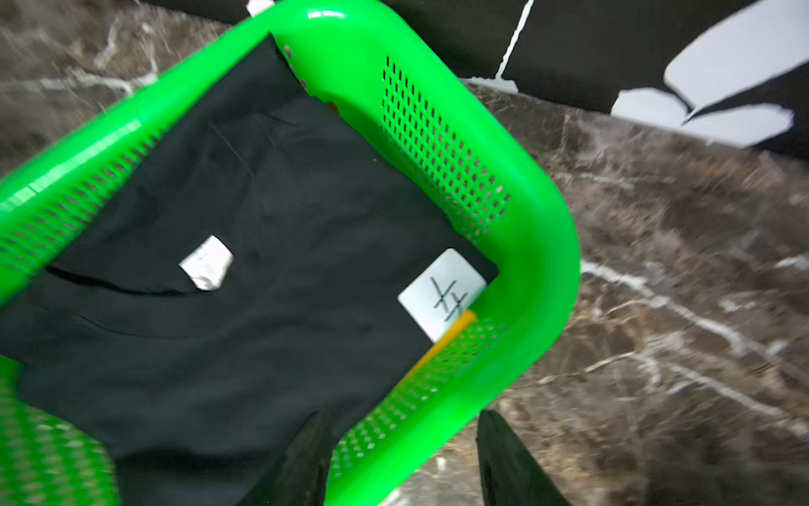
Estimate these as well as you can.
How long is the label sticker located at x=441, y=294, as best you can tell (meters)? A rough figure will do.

0.05 m

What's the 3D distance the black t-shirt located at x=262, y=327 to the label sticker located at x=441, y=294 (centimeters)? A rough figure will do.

12 cm

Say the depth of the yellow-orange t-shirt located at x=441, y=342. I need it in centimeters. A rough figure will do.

18 cm

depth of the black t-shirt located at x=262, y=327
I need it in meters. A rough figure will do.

0.19 m

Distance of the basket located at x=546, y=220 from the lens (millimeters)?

156 mm

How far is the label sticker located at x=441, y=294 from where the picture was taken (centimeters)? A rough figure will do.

18 cm

